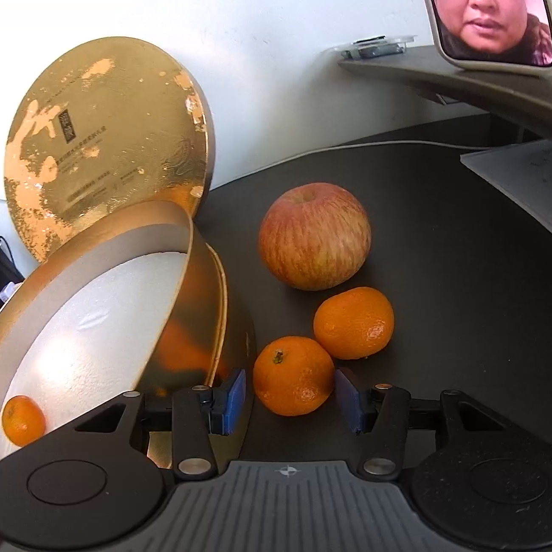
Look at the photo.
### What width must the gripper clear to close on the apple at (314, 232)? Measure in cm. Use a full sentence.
The apple at (314, 232) measures 7.7 cm across.

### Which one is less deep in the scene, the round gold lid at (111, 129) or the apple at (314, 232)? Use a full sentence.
From the camera's viewpoint, the closer of the round gold lid at (111, 129) and the apple at (314, 232) is the apple.

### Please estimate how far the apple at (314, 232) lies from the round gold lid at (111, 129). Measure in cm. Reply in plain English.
Straight-line distance, the apple at (314, 232) to the round gold lid at (111, 129): 31.3 cm.

